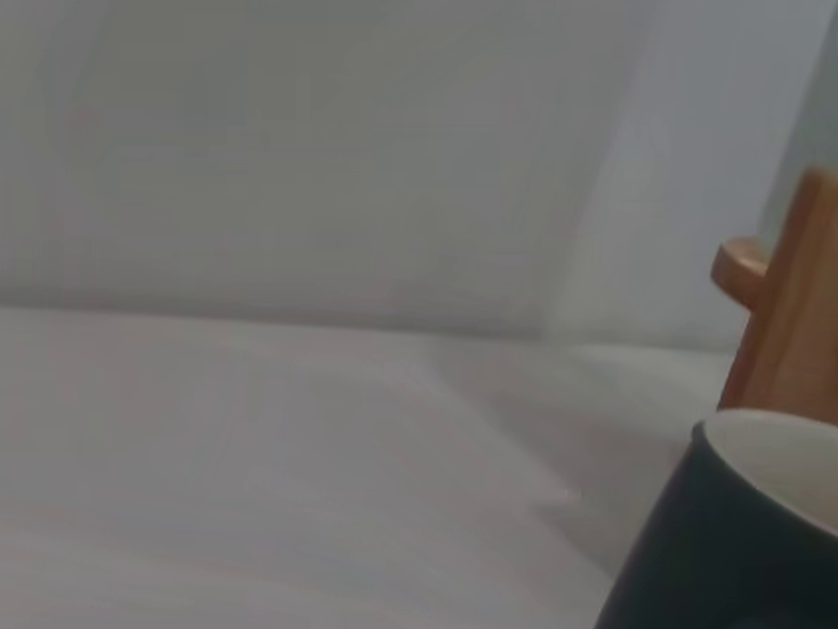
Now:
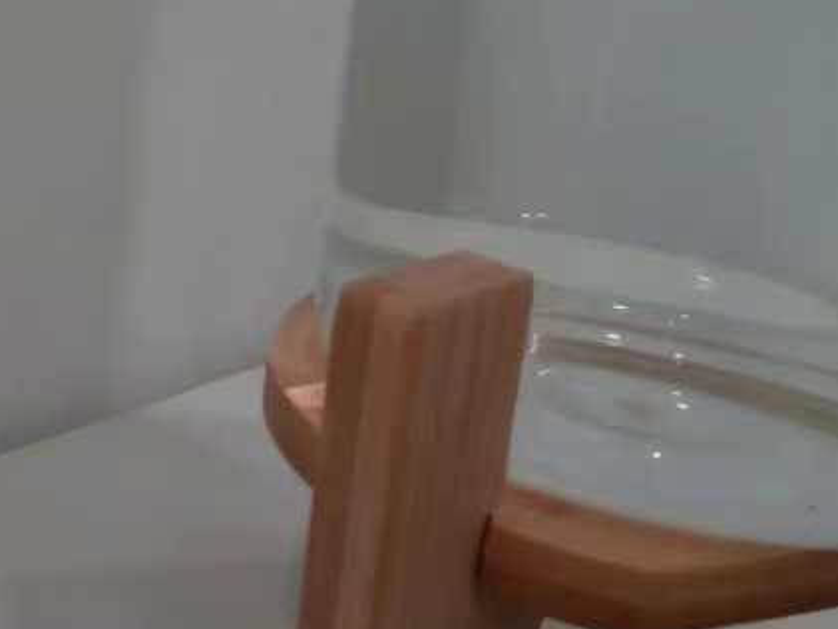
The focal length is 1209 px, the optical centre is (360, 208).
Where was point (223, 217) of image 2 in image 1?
[655, 228]
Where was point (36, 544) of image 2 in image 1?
[509, 385]
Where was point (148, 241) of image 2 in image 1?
[601, 228]
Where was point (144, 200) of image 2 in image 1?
[606, 197]
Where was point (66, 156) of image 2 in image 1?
[567, 151]
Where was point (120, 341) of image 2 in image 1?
[565, 294]
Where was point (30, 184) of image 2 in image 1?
[541, 163]
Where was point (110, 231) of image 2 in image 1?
[579, 213]
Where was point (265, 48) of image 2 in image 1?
[716, 111]
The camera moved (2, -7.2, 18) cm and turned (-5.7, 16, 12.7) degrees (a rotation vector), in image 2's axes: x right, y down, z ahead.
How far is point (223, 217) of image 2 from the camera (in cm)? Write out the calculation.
Match in image 1: (655, 228)
Lens distortion: small
Corrected for the turn = (655, 228) rotated by (5.7, -16, -12.7) degrees = (299, 82)
Shift in y = 82 − 217 = -135 px
Pixels from centre = 82 − 208 = -126 px
Depth = (focal length × move down − pixels from centre × move ahead) / shift = (1209 × (-7.2) − (-126) × 18) / (-135) = (-8704.8 − (-2268)) / (-135) = -6436.8 / (-135) = 47.7 cm
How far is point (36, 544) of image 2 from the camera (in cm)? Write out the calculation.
Match in image 1: (509, 385)
Lens distortion: small
Corrected for the turn = (509, 385) rotated by (5.7, -16, -12.7) degrees = (194, 265)
Shift in y = 265 − 544 = -279 px
Pixels from centre = 265 − 208 = 57 px
Depth = (focal length × move down − pixels from centre × move ahead) / shift = (1209 × (-7.2) − 57 × 18) / (-279) = (-8704.8 − 1026) / (-279) = -9730.8 / (-279) = 34.9 cm
